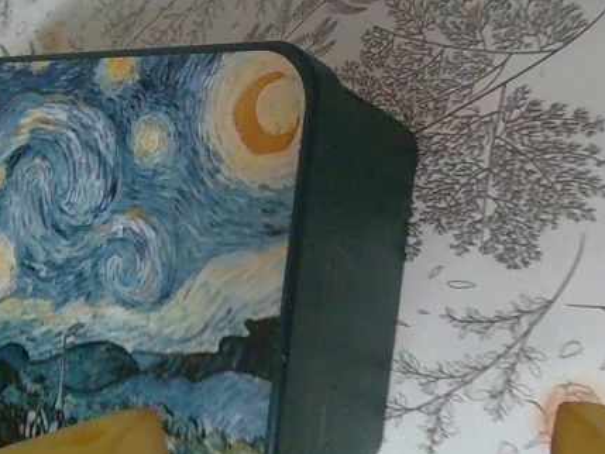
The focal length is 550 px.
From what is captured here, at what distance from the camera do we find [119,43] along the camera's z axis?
273mm

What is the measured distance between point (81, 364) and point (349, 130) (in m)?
0.100

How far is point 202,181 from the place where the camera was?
141 mm

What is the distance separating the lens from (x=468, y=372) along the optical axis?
0.177m

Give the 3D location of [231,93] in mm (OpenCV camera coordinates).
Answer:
(-17, -33, 138)

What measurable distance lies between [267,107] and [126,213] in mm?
52

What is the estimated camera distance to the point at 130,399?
0.151 m

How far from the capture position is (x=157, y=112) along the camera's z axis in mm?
151

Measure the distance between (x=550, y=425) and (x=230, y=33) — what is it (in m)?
0.194

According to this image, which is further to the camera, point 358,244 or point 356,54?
point 356,54

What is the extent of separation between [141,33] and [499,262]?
0.644ft

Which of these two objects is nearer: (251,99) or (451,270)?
(251,99)

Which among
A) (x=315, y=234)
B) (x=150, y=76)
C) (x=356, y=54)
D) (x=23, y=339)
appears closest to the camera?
(x=315, y=234)

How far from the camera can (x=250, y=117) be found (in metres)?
0.134

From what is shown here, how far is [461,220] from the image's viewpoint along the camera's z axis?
0.181 metres

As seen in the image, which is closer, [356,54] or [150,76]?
[150,76]

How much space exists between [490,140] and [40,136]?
142mm

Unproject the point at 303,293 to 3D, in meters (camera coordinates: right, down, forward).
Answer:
(0.001, 0.016, 0.130)

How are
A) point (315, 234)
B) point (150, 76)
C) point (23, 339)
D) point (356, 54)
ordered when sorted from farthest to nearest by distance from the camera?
point (356, 54) → point (23, 339) → point (150, 76) → point (315, 234)

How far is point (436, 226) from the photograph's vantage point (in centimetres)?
18.6

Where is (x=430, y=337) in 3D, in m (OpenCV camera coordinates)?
(0.044, 0.038, 0.184)

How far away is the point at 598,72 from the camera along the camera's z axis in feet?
0.528

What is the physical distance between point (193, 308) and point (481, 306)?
3.65 inches
